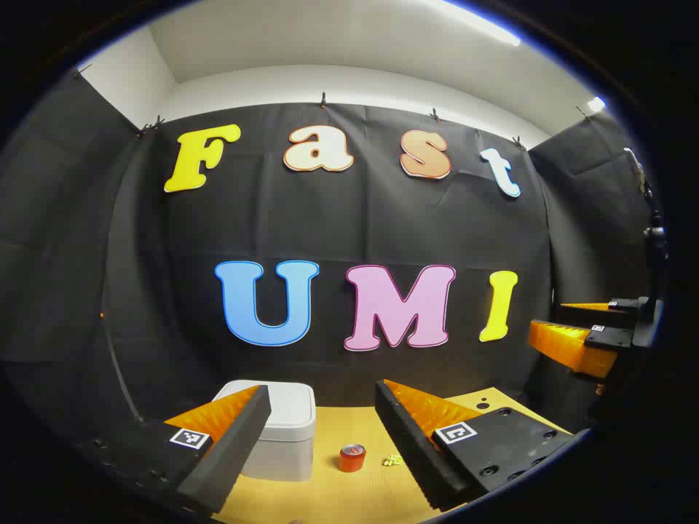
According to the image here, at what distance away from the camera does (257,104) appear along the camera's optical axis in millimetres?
728

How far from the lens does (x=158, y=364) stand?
0.572 metres

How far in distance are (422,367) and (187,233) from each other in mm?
968

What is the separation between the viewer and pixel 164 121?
660 millimetres

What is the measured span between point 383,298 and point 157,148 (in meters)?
1.152

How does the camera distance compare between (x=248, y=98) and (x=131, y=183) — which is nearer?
(x=131, y=183)

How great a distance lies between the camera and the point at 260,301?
2.165 feet

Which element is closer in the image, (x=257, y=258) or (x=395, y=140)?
(x=257, y=258)

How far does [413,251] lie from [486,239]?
0.968ft

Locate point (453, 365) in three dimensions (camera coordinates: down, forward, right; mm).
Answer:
(419, 711, 390)

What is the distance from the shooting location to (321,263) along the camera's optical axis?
0.684 meters

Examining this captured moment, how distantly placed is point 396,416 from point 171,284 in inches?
32.71

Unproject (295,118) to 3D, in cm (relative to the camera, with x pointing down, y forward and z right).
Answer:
(-62.3, 71.0, -18.5)

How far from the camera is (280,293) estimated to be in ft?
2.192

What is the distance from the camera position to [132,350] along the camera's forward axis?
1.633ft

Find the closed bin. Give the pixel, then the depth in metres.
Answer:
(284, 429), 0.283 metres

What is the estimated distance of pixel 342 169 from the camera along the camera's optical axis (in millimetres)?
710
